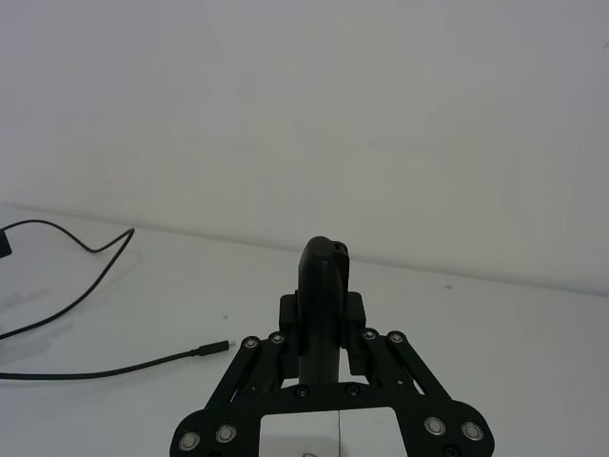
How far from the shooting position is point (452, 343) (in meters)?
0.45

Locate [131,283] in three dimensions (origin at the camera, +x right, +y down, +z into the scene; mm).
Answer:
(-239, 75, 510)

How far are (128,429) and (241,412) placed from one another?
30.4 cm

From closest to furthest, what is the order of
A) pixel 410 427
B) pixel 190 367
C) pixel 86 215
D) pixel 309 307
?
pixel 410 427 < pixel 309 307 < pixel 190 367 < pixel 86 215

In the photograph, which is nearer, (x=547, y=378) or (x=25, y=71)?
(x=547, y=378)

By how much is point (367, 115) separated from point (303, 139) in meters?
0.10

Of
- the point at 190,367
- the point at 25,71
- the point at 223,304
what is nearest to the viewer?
the point at 190,367

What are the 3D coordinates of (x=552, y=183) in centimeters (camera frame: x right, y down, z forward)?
(32.6, -6.0, 49.1)

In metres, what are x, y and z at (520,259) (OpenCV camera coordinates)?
(0.318, 0.046, 0.552)

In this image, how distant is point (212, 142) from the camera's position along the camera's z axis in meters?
0.56

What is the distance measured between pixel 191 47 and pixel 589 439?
627 mm

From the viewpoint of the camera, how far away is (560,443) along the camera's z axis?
34.3cm

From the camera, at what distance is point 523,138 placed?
18.64 inches

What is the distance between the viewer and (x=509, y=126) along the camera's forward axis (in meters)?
0.47

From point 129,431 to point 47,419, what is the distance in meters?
0.08

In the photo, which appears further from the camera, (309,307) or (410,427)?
(309,307)

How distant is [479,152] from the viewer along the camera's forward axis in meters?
0.49

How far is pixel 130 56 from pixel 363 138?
344mm

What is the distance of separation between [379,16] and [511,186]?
280 mm

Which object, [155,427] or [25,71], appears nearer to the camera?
[155,427]

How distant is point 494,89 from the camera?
45.6 cm

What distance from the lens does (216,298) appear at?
1.614 ft

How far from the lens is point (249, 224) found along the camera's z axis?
615mm
